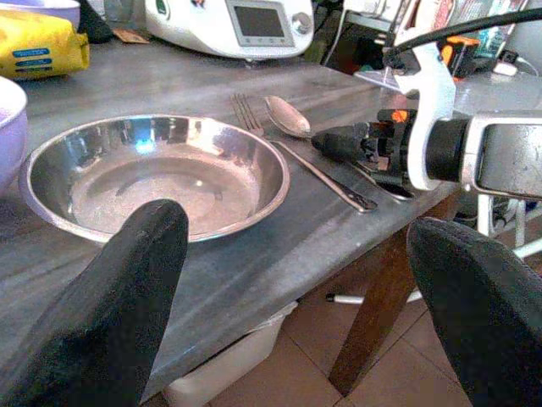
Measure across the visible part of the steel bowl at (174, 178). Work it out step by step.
Actual size ≈ 15.7 cm
Edge pixels: (19, 181), (289, 176)
Size in the image = √((289 - 19)² + (181 - 176)²) = 270 px
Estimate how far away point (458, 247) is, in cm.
7.8
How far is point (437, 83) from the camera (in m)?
0.242
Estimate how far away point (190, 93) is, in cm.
42.3
